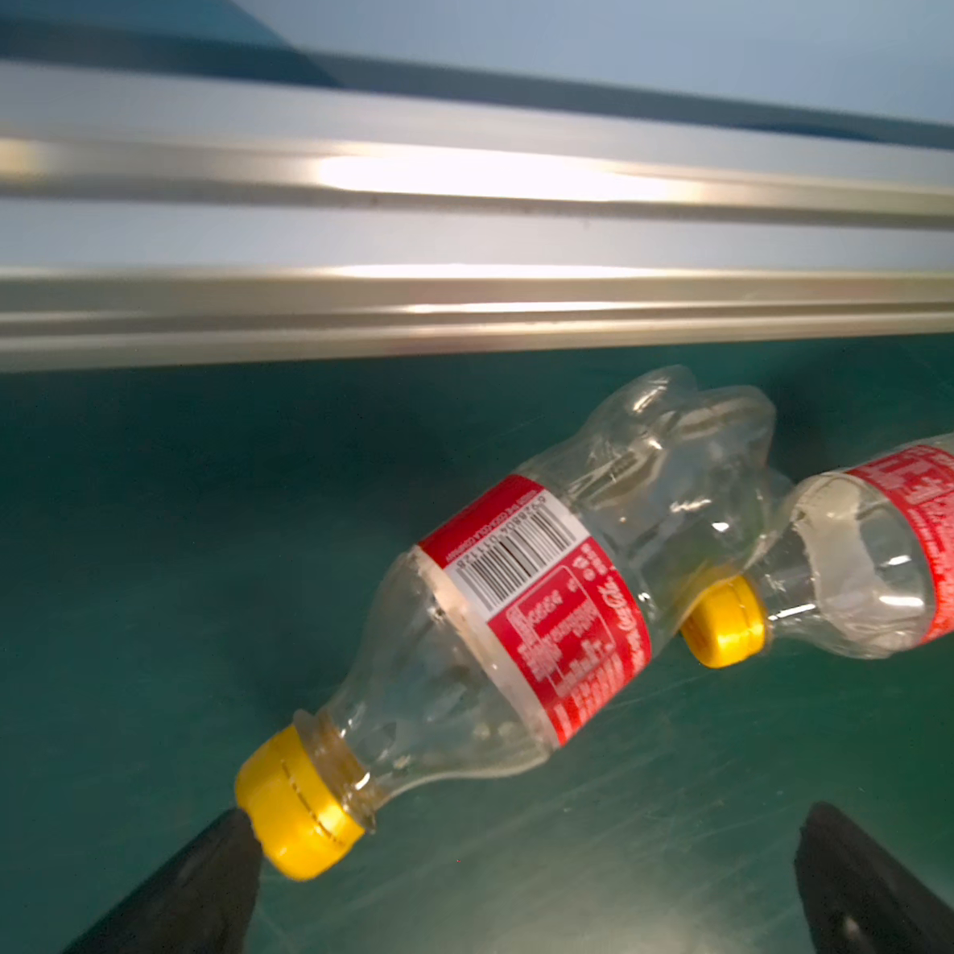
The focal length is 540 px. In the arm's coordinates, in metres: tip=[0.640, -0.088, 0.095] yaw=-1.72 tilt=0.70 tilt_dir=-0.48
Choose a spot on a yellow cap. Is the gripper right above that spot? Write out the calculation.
Yellow cap: at (304, 828)
Where the gripper would land: (490, 766)
Offset right in the picture ≈ -0.040 m
Offset up in the picture ≈ -0.011 m
Picture right, in the arm's axes = (cos(yaw), sin(yaw)) = (cos(-1.72), sin(-1.72)) = (-0.149, -0.989)
Picture up, in the arm's axes = (-sin(yaw), cos(yaw)) = (0.989, -0.149)
Move = offset right * picture right + offset up * picture up = -0.040 * (-0.149, -0.989) + (-0.011) * (0.989, -0.149) = (-0.005, 0.041) m
New position = tip + move = (0.640, -0.088) + (-0.005, 0.041) = (0.635, -0.047) m
Length of the move = sqrt((-0.005)^2 + 0.041^2) = 0.041 m
Lined up (within 0.02 m)? 0.041 >= 0.02, so no
